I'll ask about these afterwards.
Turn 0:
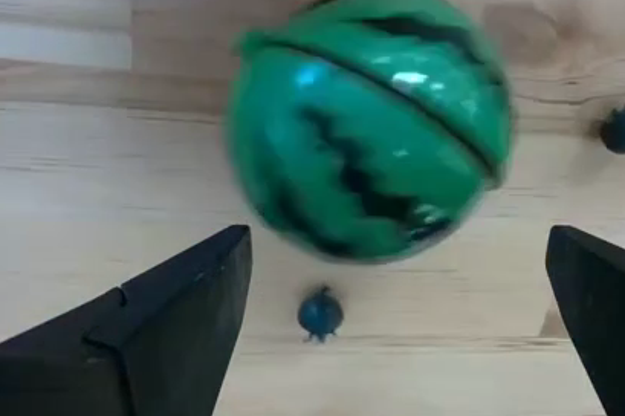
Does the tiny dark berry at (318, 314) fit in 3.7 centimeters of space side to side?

Yes.

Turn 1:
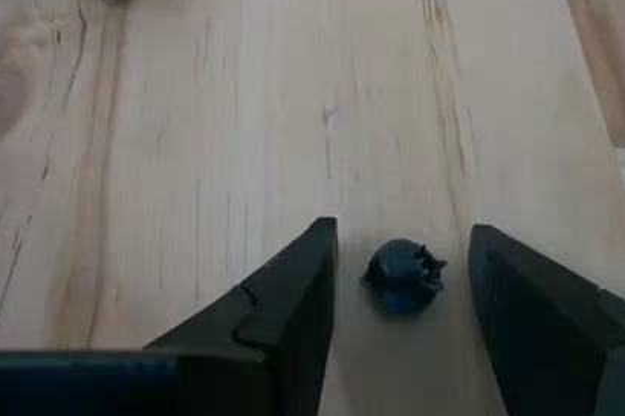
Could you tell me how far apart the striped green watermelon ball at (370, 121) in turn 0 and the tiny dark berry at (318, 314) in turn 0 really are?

9.4 centimeters.

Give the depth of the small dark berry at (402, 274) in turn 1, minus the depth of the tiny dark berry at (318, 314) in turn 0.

-6.6 centimeters.

